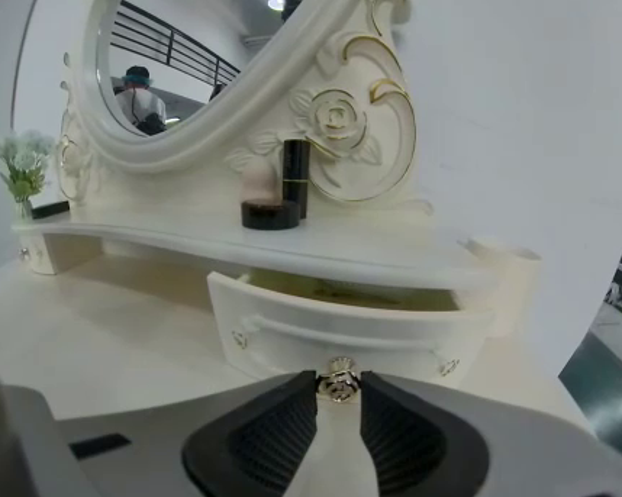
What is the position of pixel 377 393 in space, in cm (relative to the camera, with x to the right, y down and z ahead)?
(2.8, 6.3, 8.0)

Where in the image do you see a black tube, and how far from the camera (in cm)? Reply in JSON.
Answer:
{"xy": [293, 176], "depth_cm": 20.2}

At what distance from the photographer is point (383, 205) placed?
0.231 meters

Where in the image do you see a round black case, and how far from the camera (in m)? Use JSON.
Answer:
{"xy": [267, 215], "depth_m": 0.171}

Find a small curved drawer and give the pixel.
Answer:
(335,323)

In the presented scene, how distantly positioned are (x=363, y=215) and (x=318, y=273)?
0.454 ft

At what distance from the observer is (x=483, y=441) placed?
3.7 cm

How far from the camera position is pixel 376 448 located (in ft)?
0.248

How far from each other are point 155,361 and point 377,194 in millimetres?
264

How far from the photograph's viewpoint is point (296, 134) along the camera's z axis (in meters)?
0.227

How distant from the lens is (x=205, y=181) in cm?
26.8

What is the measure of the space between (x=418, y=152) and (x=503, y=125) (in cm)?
12.1

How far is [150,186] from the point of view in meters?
0.285

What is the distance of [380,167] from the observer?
0.221 meters

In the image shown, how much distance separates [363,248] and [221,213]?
0.523 ft

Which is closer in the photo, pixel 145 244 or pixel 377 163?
pixel 145 244

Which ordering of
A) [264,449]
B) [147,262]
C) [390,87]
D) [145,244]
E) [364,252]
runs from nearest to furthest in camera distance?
1. [264,449]
2. [364,252]
3. [145,244]
4. [390,87]
5. [147,262]

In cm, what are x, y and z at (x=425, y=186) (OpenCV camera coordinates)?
(12.7, -7.2, 22.2)

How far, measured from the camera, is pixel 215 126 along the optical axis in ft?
0.754
